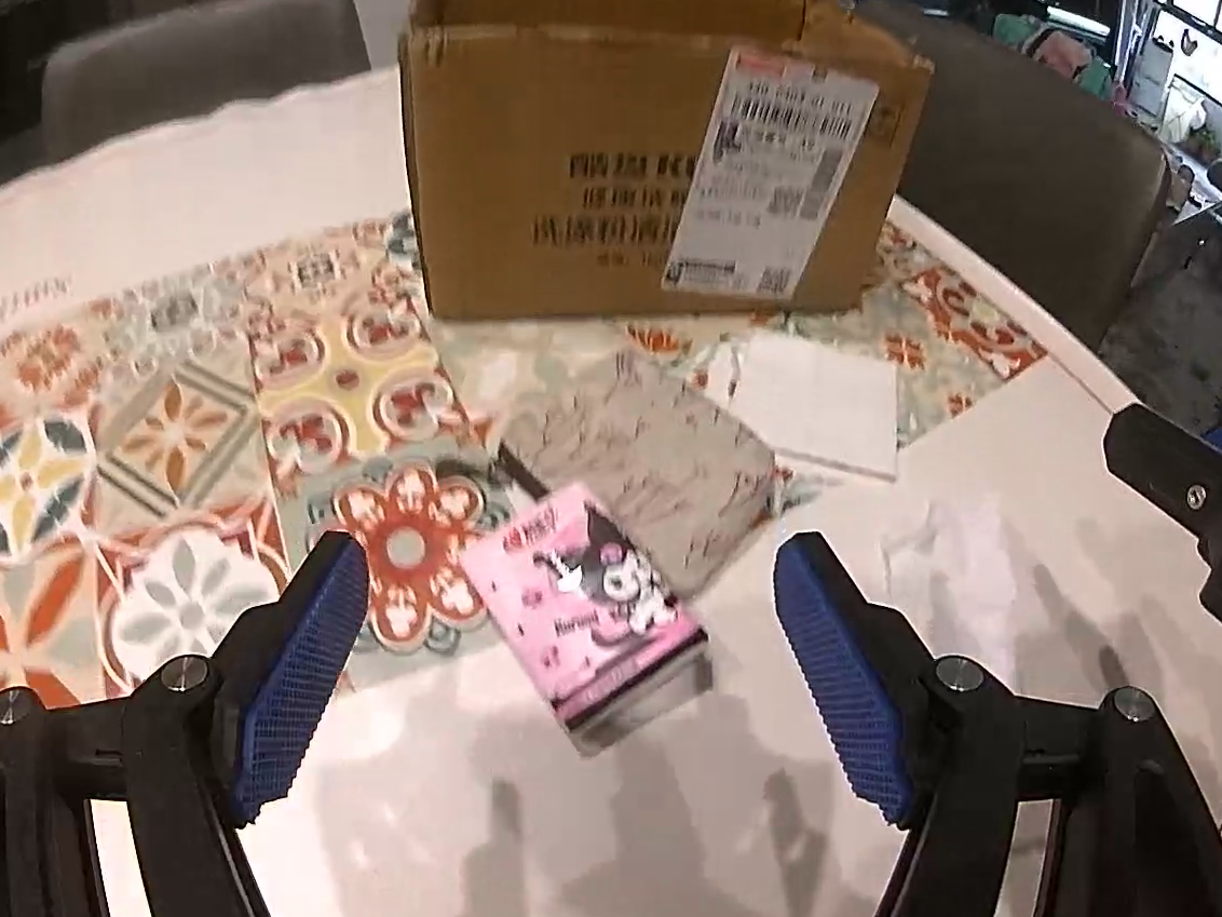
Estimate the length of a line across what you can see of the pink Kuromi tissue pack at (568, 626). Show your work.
Actual size ~ 5.0 cm
Opposite edges: (518, 658), (657, 571)
Apparent size = sqrt((657 - 518)**2 + (658 - 571)**2) = 164 px
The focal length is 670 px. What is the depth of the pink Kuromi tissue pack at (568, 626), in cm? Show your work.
Depth = focal length * actual size / apparent size = 670 * 5.0 / 164 = 20.4 cm
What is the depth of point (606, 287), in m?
0.32
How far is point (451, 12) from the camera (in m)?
0.34
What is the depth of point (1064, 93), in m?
0.38
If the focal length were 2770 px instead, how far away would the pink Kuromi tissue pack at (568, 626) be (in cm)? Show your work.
Depth = focal length * actual size / apparent size = 2770 * 5.0 / 164 = 84.5 cm
